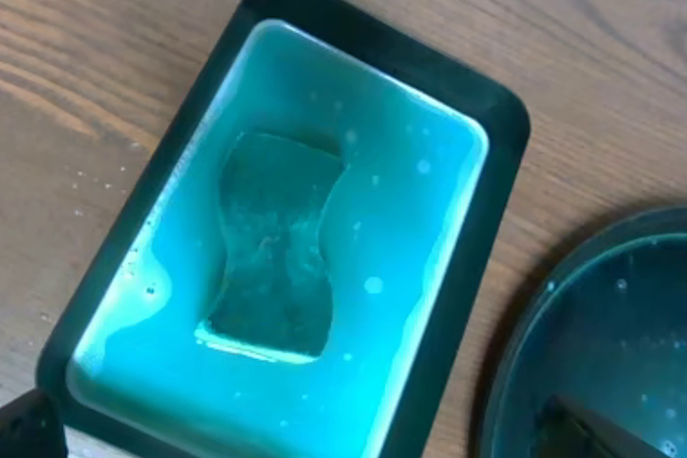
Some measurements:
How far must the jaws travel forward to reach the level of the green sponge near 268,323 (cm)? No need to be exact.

Approx. 17 centimeters.

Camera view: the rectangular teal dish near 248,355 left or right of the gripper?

The rectangular teal dish near 248,355? left.

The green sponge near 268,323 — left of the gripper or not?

yes

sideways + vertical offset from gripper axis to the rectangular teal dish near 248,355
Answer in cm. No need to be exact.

The gripper should go 3 centimeters to the left and 14 centimeters down.

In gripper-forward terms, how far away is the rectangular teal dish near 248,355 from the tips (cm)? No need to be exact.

I'd say 18 centimeters.

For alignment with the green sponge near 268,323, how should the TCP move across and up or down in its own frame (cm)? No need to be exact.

The alignment correction needed for the green sponge near 268,323 in the tool frame is 2 centimeters to the left and 11 centimeters down.

